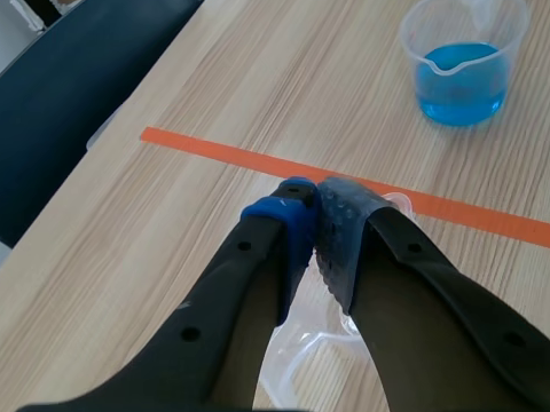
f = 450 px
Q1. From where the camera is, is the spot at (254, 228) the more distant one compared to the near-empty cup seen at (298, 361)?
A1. no

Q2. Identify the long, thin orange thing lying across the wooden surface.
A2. It is a strip of orange tape.

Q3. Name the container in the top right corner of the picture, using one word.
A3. Beaker

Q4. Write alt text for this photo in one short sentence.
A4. A black gripper with blue fingertips reaches over a wood-grain table with an orange stripe and clear plastic containers, one holding blue liquid.

